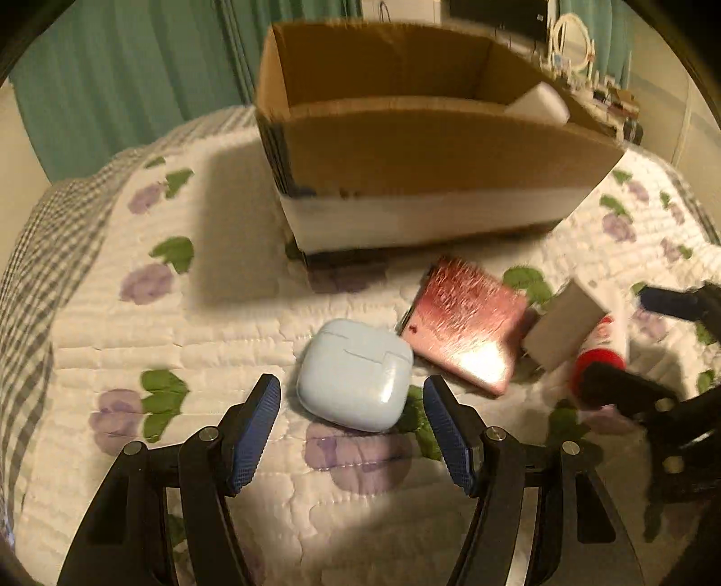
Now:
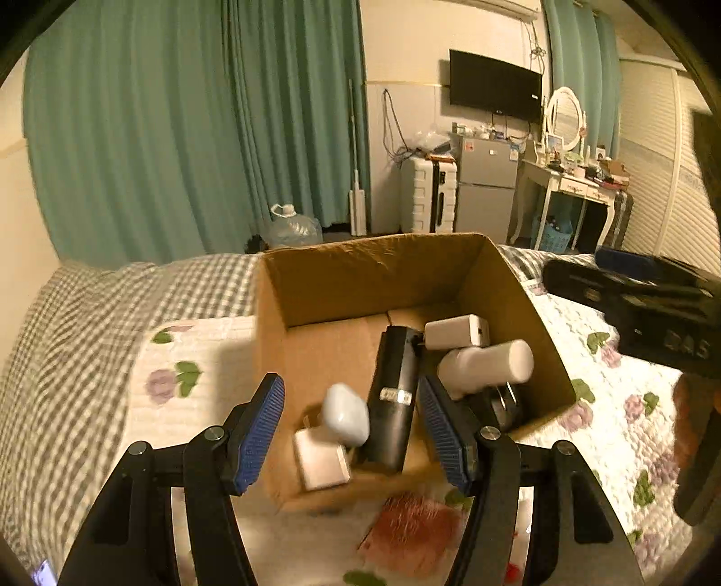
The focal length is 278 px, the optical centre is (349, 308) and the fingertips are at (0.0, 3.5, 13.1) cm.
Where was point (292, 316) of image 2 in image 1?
[296, 93]
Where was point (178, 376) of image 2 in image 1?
[167, 184]
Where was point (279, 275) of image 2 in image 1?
[286, 50]
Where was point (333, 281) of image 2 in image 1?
[342, 60]
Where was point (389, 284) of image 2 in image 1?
[401, 71]
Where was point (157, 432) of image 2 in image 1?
[136, 242]
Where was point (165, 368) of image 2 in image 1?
[153, 184]
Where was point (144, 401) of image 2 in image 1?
[126, 217]
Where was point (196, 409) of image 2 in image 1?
[183, 205]
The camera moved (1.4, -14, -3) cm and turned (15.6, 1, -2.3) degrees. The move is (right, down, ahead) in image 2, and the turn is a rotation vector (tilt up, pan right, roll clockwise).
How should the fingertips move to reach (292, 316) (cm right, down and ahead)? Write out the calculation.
Match in image 1: (296, 93)
Lens distortion: too large to triangulate
Depth ≈ 27.8 cm
Right of the camera = (x - centre x) · depth / focal length = (292 - 349) · 27.8 / 278 = -5.7 cm
Down from the camera = (y - centre y) · depth / focal length = (316 - 308) · 27.8 / 278 = 0.8 cm
Offset = (right, down, depth) - fingertips = (-5.7, 0.8, 27.8) - (0.0, 3.5, 13.1) = (-5.7, -2.7, 14.7) cm
Is that point where the fingertips would close? no
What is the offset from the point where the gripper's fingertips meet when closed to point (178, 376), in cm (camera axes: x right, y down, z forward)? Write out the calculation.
Match in image 1: (167, 184)
Lens distortion: too large to triangulate
Depth ≈ 25.4 cm
Right of the camera ≈ -18.6 cm
Down from the camera ≈ 7.4 cm
Offset = (right, down, depth) - fingertips = (-18.6, 7.4, 25.4) - (0.0, 3.5, 13.1) = (-18.6, 3.9, 12.3) cm
Is that point where the fingertips would close? no
